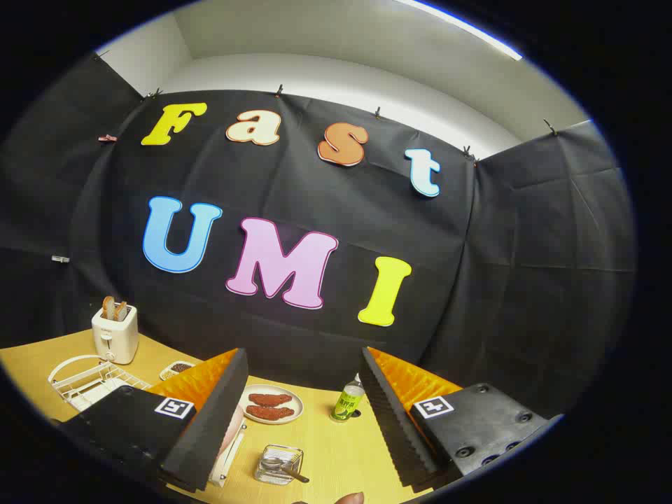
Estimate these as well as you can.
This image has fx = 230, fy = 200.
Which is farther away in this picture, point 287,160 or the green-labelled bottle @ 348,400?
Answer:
point 287,160
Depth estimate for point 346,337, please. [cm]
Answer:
80.4 cm
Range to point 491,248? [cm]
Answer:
86.4 cm
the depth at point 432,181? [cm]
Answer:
94.5 cm
